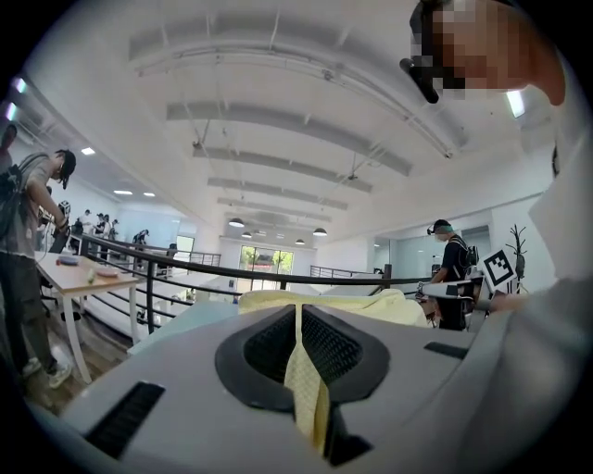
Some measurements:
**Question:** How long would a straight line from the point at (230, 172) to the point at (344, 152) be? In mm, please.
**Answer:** 3482

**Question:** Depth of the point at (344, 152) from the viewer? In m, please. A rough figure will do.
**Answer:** 2.93

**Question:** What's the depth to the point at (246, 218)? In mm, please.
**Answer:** 6264

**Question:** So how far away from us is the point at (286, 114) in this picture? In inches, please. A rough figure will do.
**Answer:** 82

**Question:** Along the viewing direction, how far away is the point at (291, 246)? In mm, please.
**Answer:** 6708

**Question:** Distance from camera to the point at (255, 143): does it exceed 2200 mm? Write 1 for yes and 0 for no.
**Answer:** 1

